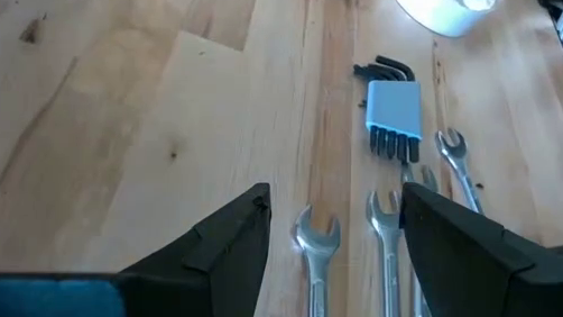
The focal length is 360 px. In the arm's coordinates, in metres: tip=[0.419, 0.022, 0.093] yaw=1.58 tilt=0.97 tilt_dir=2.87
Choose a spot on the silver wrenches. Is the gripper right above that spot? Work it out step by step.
Silver wrenches: at (318, 258)
Spot straight below the gripper: (255, 271)
Error right in the image: about 0.034 m
Error up in the image: about 0.009 m
Image right, in the arm's axes = (cos(yaw), sin(yaw)) = (cos(1.58), sin(1.58)) = (-0.009, 1.000)
Image up, in the arm's axes = (-sin(yaw), cos(yaw)) = (-1.000, -0.009)
Move = error right * image right + error up * image up = 0.034 * (-0.009, 1.000) + 0.009 * (-1.000, -0.009) = (-0.009, 0.034) m
New position = tip + move = (0.419, 0.022) + (-0.009, 0.034) = (0.410, 0.056) m
Distance to move = sqrt((-0.009)^2 + 0.034^2) = 0.035 m
Lined up (within 0.02 m)? 0.035 >= 0.02, so no
